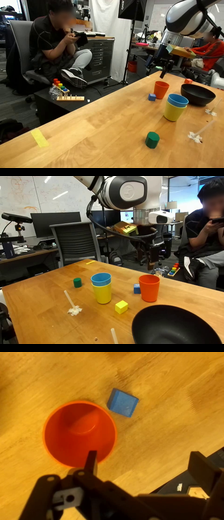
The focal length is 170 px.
Q1. What distance is the orange cup near column 80, row 433 from the camera at (cm)?
A1. approximately 26.2 centimetres

Q2. Out of the point at column 100, row 459 and the blue block near column 123, row 402, which is closer in?
A2. the point at column 100, row 459

Q3. Is the point at column 60, row 371 in excess of 50 centimetres from the lens?
A3. no

Q4. Say the depth of the point at column 116, row 397. Measure in cm.
A4. approximately 22.6 centimetres

Q5. What's the straight distance from the point at column 100, row 459 over to the blue block near column 123, row 402 (cm)?
A5. approximately 8.4 centimetres

